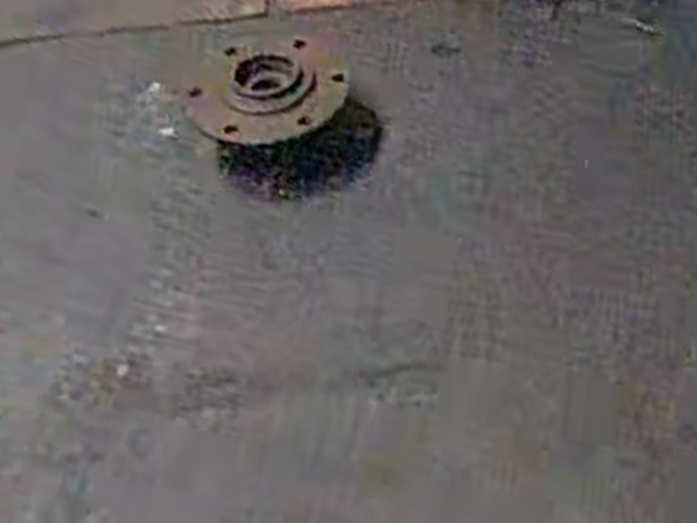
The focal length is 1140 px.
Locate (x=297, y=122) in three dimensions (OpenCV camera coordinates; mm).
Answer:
(-50, -141, 1161)

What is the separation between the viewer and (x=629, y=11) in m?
1.365

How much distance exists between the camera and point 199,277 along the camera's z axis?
42.70 inches

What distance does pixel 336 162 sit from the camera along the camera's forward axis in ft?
3.821

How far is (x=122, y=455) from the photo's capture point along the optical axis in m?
0.990

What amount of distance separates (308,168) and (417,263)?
0.475ft

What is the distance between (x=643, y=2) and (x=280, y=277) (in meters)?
0.603

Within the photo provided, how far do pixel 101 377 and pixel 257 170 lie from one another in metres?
0.252

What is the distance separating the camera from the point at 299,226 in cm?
113.2

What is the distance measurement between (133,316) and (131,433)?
10.5 cm

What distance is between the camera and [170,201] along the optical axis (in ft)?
3.729

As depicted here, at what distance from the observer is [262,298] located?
108.0cm

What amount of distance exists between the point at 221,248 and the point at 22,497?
0.277 meters

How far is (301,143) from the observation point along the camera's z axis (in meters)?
1.155

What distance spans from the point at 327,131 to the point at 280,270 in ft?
0.523

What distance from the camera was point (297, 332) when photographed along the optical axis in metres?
1.040

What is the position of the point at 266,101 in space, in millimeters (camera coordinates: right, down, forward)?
(-82, -163, 1178)

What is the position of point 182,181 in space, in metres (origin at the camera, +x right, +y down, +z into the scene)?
(-0.158, -0.080, 1.149)
